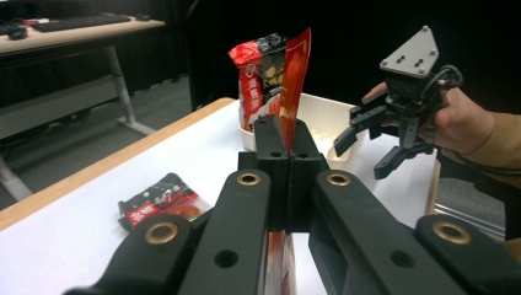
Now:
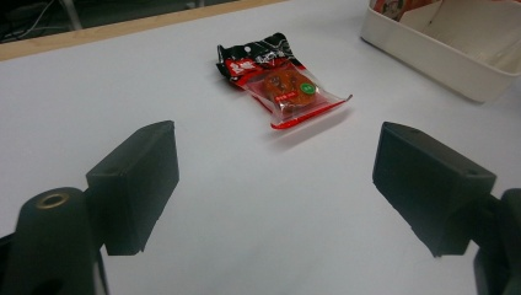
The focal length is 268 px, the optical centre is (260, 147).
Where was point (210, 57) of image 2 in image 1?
[117, 209]
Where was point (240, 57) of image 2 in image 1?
[140, 204]
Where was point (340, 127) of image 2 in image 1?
hidden
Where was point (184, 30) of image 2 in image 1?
[93, 188]
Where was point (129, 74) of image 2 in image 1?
[40, 253]
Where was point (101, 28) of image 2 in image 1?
[13, 209]
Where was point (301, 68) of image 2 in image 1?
[194, 196]
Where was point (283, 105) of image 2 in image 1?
hidden
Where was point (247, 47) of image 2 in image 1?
[146, 192]
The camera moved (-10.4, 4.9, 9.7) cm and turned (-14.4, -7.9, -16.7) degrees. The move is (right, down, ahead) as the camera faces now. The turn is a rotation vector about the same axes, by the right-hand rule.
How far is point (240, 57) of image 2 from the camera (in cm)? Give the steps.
Same point in image 1: (140, 204)
Lens distortion: small
With the camera's turn undone = (140, 204) rotated by (14.4, 7.9, 16.7) degrees = (181, 106)
Shift in x = 181 − 240 = -59 px
Pixels from centre = 181 − 260 = -79 px
Depth = (focal length × move right − pixels from centre × move ahead) ÷ shift = (268 × (-10.4) − (-79) × 9.7) ÷ (-59) = (-2787.2 − (-766.3)) ÷ (-59) = -2020.9 ÷ (-59) = 34.3 cm
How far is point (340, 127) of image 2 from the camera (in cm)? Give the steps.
Same point in image 1: hidden, so can't triangulate
Estimated depth ≈ 29.7 cm
